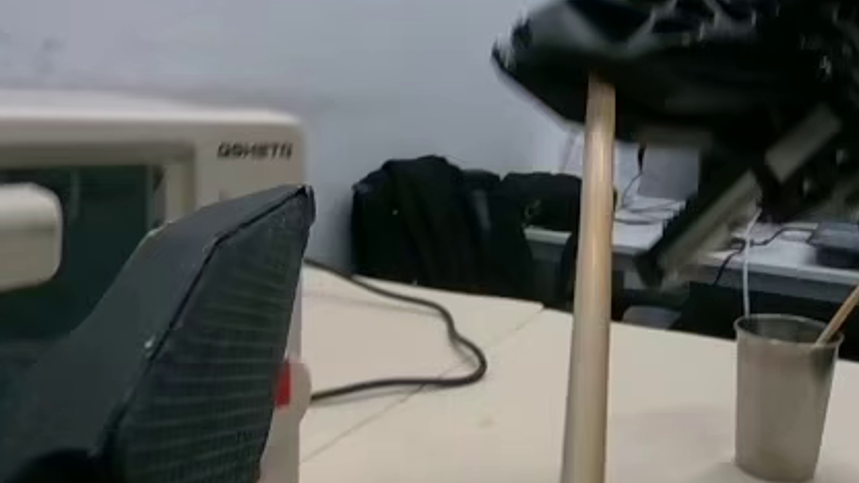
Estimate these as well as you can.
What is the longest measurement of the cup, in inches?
Maybe 4.0 in.
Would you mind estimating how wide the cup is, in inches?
Somewhere near 2.0 in.
